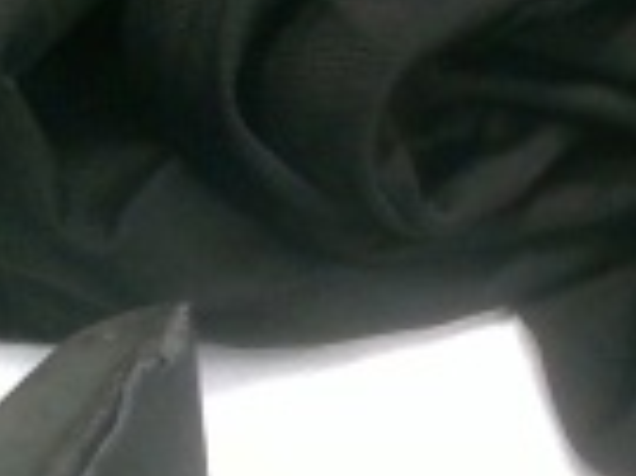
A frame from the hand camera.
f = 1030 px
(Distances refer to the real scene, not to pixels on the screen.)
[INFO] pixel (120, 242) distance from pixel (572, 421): 2.7 inches.
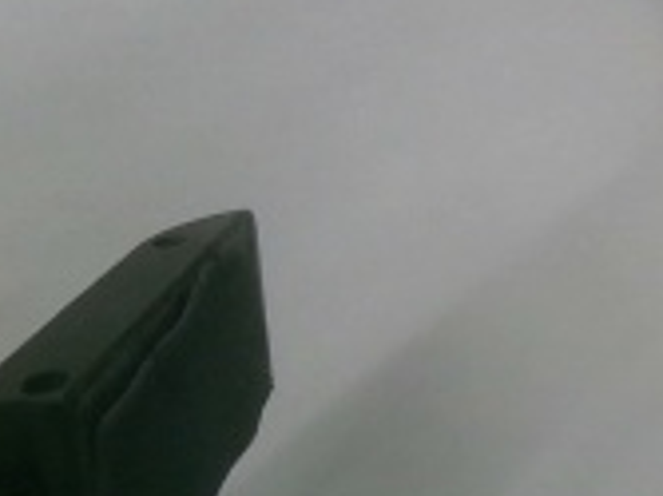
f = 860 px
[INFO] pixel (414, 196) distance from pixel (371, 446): 1.9 inches.
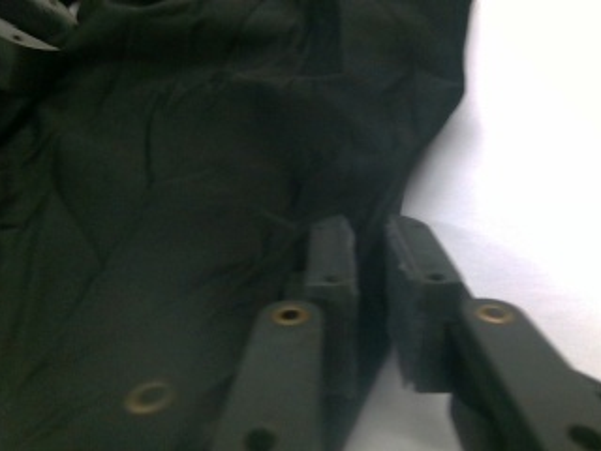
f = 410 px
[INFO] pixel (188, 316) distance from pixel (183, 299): 0.3 inches.
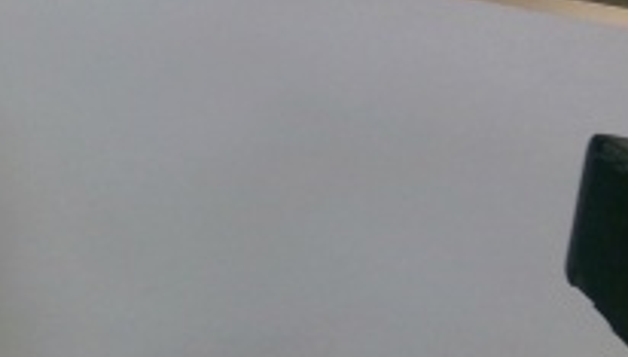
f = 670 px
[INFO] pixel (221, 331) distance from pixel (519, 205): 5.0 inches.
